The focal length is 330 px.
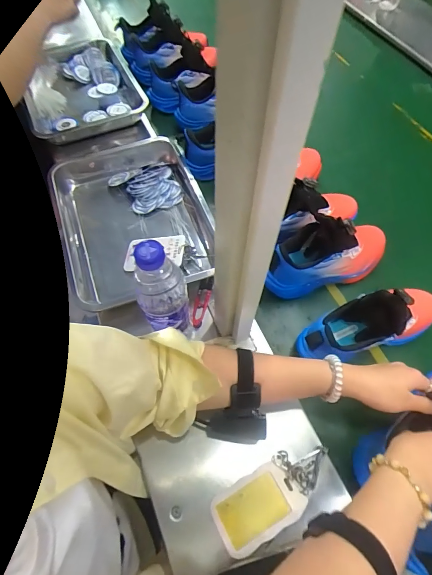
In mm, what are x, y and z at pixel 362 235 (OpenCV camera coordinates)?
(262, -93, 586)

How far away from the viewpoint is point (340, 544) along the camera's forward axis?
25.9 centimetres

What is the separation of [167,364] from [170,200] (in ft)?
1.27

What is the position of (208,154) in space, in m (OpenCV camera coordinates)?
(-0.015, -0.270, 0.664)

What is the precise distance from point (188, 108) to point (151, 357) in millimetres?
627

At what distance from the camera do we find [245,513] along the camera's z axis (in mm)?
412

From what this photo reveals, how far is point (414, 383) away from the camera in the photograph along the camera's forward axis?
396mm

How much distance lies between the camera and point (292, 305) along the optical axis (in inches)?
23.09

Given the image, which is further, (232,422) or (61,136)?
(61,136)

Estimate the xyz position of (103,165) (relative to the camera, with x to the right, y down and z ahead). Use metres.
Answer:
(-0.240, -0.262, 0.701)

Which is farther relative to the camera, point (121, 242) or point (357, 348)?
point (121, 242)

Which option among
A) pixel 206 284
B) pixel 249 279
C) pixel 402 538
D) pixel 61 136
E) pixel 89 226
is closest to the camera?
pixel 402 538

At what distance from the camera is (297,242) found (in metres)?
0.57

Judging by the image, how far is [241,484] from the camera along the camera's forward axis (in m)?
0.43

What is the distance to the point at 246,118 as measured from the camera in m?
0.39

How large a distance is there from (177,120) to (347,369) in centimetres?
70.3

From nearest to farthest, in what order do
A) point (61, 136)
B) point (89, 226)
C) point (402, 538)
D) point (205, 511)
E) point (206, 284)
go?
point (402, 538), point (205, 511), point (206, 284), point (89, 226), point (61, 136)

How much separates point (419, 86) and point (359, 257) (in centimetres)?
73.8

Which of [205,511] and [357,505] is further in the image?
[205,511]

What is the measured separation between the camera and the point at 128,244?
0.61 meters

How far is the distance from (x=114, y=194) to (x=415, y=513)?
0.67 meters

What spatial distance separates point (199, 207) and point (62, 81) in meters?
0.61

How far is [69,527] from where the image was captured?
0.827ft
